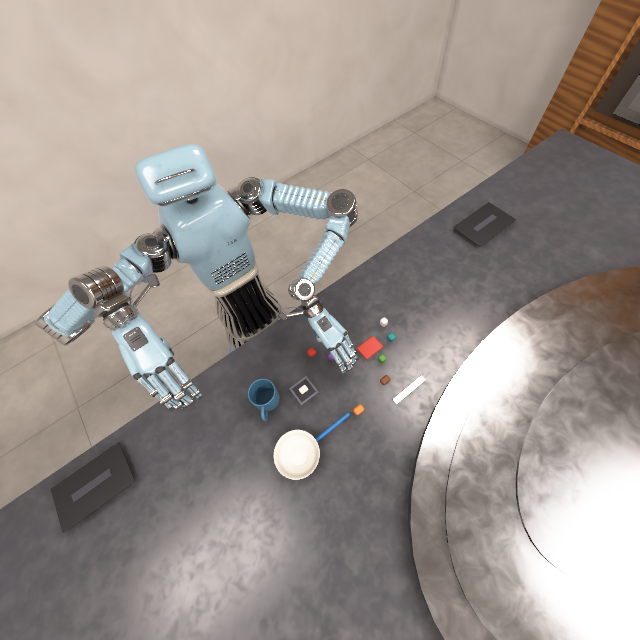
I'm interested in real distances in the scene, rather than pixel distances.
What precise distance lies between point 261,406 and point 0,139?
2.033 m

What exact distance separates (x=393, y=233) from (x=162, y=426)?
216.4cm

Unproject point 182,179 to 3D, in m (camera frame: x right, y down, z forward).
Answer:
(-0.352, -0.359, 0.833)

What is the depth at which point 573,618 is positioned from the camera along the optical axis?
2.384 feet

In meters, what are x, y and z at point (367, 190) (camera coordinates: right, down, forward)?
(0.418, -1.140, 2.867)

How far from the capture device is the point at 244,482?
96.2 centimetres

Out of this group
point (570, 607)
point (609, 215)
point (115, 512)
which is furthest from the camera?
point (609, 215)

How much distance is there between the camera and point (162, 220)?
1012 millimetres

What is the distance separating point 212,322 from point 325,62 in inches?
84.36

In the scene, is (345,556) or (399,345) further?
(399,345)

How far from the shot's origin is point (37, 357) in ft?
7.587

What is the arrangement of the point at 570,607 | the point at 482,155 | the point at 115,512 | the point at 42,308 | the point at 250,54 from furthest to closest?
the point at 482,155 → the point at 42,308 → the point at 250,54 → the point at 115,512 → the point at 570,607

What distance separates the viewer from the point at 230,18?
193.3 centimetres

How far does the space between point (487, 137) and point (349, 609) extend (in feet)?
12.043

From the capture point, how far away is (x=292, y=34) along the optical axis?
2.200 meters

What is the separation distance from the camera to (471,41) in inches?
113.69

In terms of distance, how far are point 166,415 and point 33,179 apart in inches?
71.09

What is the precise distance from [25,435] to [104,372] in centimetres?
56.0

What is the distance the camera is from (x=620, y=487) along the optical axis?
828 mm

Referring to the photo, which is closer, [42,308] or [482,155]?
[42,308]

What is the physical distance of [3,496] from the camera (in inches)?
74.16

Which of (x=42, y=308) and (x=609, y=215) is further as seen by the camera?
(x=42, y=308)

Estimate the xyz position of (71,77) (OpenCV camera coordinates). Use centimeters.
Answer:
(-129.3, -126.2, 169.4)
